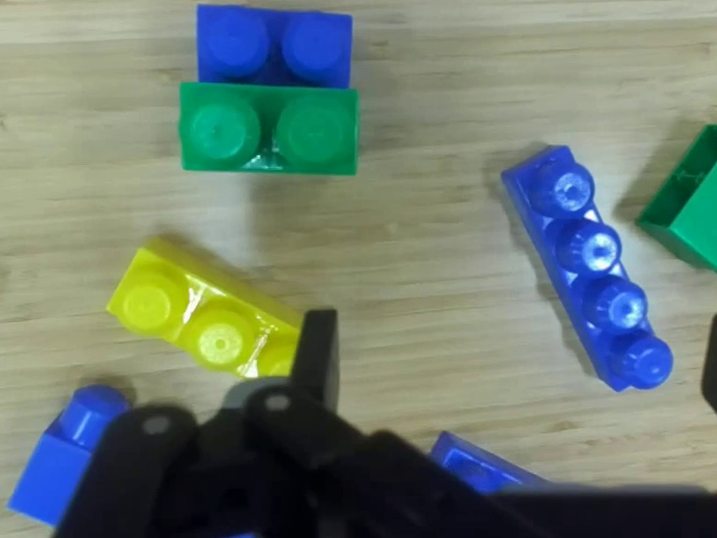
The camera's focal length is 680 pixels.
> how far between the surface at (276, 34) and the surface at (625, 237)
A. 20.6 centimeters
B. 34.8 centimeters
A
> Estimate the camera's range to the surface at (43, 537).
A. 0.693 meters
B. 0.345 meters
B
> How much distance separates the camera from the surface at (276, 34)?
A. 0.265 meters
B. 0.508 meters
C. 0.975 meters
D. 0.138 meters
A
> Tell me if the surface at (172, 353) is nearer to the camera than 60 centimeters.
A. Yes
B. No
A
